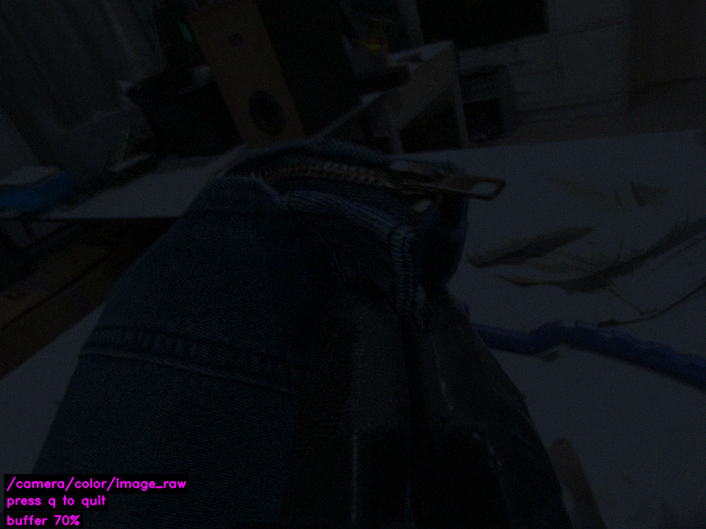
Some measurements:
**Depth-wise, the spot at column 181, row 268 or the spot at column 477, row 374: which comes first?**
the spot at column 477, row 374

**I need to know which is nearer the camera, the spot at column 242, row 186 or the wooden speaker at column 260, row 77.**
the spot at column 242, row 186

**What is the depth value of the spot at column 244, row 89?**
98.5cm

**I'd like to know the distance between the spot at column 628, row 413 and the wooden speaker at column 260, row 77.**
90.3cm

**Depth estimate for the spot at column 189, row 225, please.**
11.1cm

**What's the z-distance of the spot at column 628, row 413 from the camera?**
27.8cm

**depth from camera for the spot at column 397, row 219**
8.8cm

